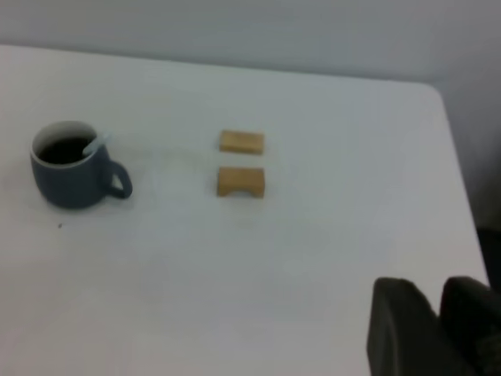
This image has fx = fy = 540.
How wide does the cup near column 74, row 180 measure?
About 8.7 cm
